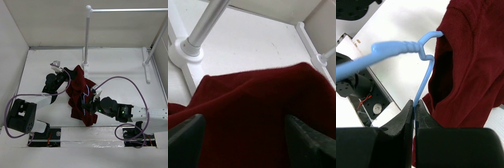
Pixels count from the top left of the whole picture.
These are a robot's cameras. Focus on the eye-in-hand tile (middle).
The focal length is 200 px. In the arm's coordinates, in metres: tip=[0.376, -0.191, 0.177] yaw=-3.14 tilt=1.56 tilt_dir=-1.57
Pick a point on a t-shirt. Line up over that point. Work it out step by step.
T-shirt: pixel (254, 99)
Where the gripper would land: (231, 127)
Offset right in the image ≈ 0.003 m
Offset up in the image ≈ 0.011 m
Image right, in the arm's axes = (cos(yaw), sin(yaw)) = (cos(-3.14), sin(-3.14)) = (-1.000, -0.002)
Image up, in the arm's axes = (-sin(yaw), cos(yaw)) = (0.002, -1.000)
Move = offset right × image right + offset up × image up = 0.003 × (-1.000, -0.002) + 0.011 × (0.002, -1.000) = (-0.003, -0.011) m
Goal = tip + move = (0.376, -0.191) + (-0.003, -0.011) = (0.373, -0.202) m
Distance to move = √((-0.003)² + (-0.011)²) = 0.011 m
Lined up to begin with (within 0.02 m)? 0.011 < 0.02, so yes
